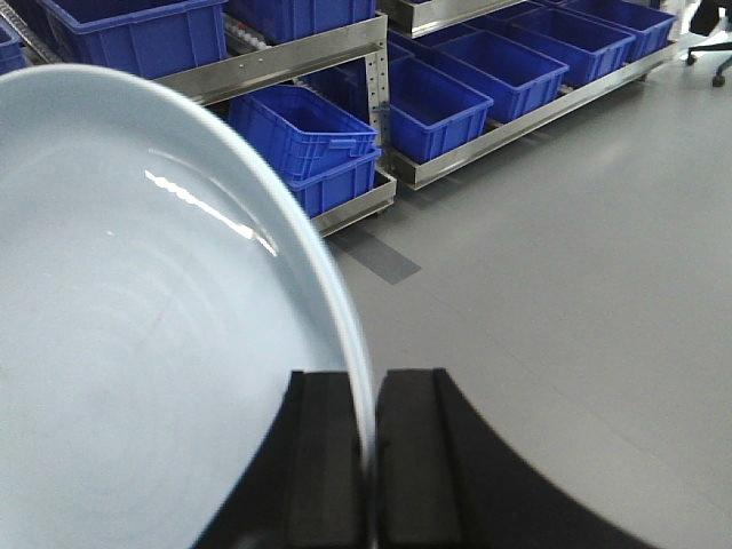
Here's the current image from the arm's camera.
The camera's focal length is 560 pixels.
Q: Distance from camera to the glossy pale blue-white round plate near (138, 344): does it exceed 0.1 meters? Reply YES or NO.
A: YES
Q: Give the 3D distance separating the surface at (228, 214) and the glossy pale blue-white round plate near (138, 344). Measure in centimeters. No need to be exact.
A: 5
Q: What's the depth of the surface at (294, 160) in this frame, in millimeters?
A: 1467
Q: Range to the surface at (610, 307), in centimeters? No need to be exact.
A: 172
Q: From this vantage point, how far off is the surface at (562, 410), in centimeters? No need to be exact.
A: 144
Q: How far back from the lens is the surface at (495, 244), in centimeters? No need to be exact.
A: 193
